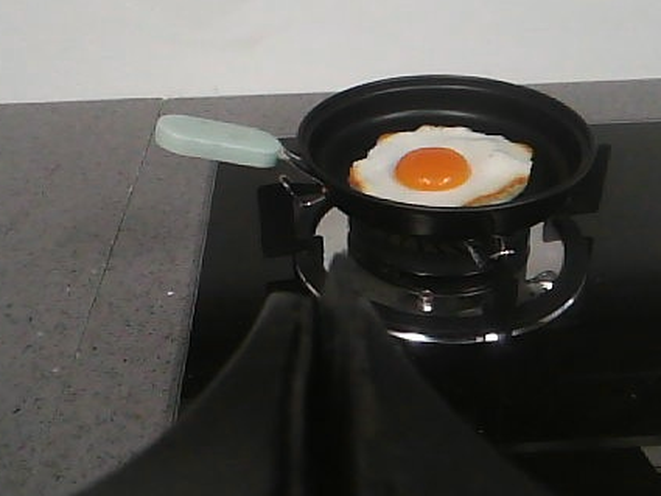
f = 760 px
distance from camera to point (28, 97) in centimetres?
Answer:
About 69.5 cm.
Okay, point (535, 100) versus point (305, 440): which one's closer to the camera?
Answer:
Closer: point (305, 440)
In three-dimensional space, how far apart are point (535, 100) and point (517, 24) in centimetres?
Answer:
23.9 cm
What distance separates point (543, 237) from point (346, 134) in centimetres?
Answer:
I get 14.1 cm.
how far apart point (28, 97) and point (118, 345)
I need it in centimetres.
Answer:
About 37.0 cm, straight-line.
